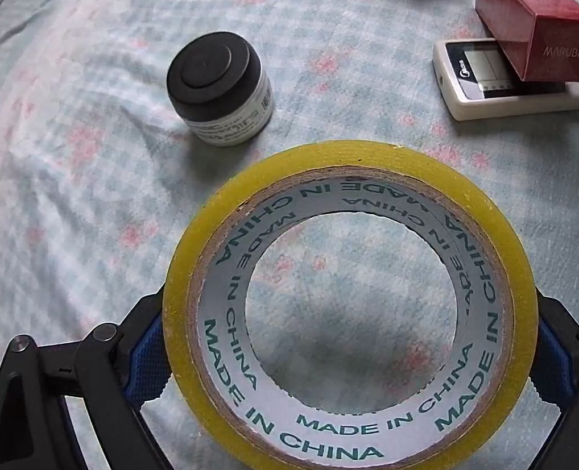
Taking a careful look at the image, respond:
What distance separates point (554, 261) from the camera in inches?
5.74

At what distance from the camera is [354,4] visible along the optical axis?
0.679 feet

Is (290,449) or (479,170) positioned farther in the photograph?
(479,170)

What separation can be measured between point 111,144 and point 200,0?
14.1 centimetres

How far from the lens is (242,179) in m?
0.089

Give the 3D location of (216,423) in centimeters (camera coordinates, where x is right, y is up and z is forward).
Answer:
(-2.2, -5.3, 8.6)

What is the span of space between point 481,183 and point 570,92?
3.33 inches

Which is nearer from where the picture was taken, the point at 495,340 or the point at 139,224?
the point at 495,340

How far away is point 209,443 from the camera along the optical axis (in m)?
0.162

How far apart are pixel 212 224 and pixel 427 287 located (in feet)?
0.374

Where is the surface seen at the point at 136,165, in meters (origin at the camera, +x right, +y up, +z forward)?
(-0.103, 0.041, 0.214)

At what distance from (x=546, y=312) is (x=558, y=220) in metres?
0.107

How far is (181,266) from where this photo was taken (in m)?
0.091

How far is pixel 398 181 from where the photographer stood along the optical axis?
0.271 ft

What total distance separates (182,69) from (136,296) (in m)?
0.129

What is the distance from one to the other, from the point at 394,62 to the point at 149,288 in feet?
0.657

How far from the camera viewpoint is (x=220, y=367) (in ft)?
0.319

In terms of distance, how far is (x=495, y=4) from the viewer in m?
0.151

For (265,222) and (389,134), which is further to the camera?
(389,134)

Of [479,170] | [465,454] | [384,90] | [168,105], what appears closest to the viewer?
[465,454]

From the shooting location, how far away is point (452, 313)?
155 millimetres

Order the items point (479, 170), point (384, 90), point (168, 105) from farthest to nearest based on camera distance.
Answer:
point (168, 105), point (384, 90), point (479, 170)

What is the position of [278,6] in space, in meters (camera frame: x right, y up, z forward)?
(-0.014, 0.166, 0.220)
